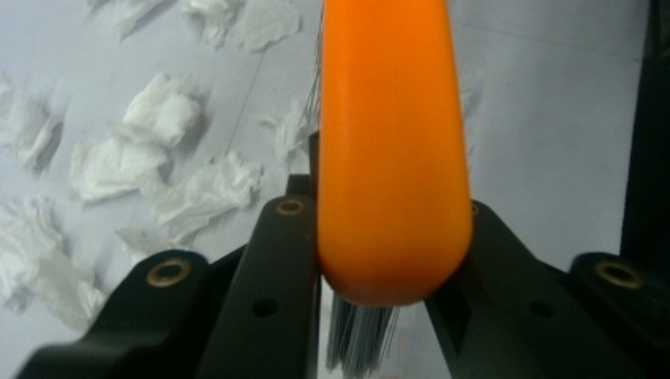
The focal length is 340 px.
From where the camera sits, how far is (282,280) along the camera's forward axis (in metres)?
0.061

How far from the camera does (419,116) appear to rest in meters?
0.064

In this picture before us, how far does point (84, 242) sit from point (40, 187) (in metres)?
0.044

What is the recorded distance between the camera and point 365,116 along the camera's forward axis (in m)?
0.064

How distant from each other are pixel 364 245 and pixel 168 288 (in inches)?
1.43

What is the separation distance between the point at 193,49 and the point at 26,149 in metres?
0.109

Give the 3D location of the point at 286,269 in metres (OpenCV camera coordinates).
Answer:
(-0.009, 0.015, 0.064)

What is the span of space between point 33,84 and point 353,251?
24.8 centimetres

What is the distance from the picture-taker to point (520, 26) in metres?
0.190

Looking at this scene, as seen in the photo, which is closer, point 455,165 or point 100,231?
point 455,165

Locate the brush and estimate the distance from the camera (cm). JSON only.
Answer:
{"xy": [391, 158], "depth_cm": 6.3}

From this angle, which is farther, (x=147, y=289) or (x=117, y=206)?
(x=117, y=206)

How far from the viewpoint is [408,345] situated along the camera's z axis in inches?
6.19

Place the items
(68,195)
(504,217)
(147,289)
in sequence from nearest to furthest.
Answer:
1. (147,289)
2. (504,217)
3. (68,195)

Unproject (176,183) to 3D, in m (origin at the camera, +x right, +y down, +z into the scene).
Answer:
(-0.085, -0.003, 0.182)

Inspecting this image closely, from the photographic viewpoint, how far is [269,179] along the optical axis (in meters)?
0.181

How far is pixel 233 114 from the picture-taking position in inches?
7.57

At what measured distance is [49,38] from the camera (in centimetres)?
21.5
